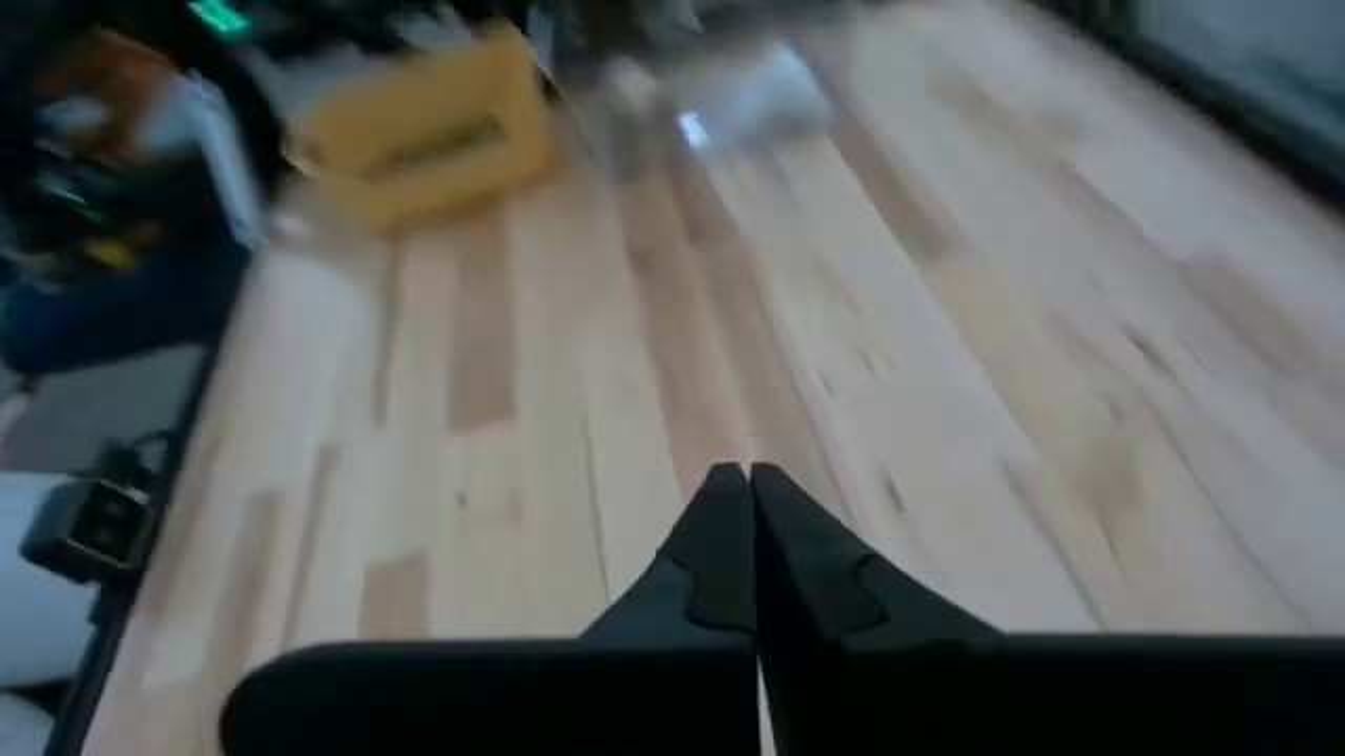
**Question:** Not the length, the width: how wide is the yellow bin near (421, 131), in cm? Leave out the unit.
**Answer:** 19.6

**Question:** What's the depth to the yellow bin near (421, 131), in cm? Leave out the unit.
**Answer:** 64.2

